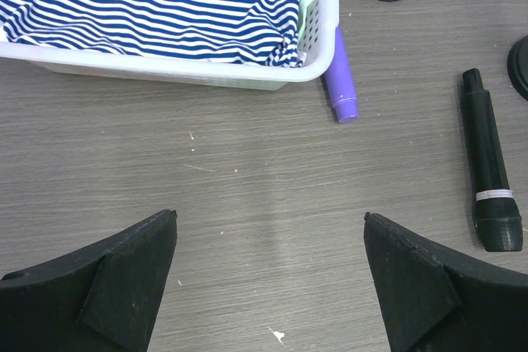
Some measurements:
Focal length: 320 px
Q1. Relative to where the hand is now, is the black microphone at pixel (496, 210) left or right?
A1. Right.

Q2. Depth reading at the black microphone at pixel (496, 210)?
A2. About 36.0 cm.

